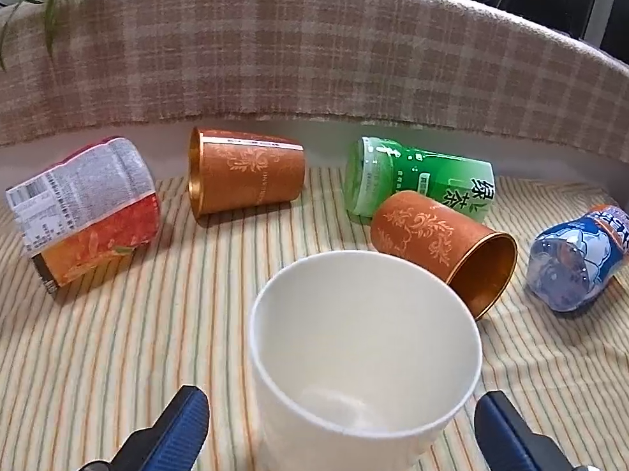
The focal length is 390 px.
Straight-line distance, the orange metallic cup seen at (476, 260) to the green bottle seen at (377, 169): 0.099 m.
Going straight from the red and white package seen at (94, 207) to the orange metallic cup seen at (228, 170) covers 0.100 m.
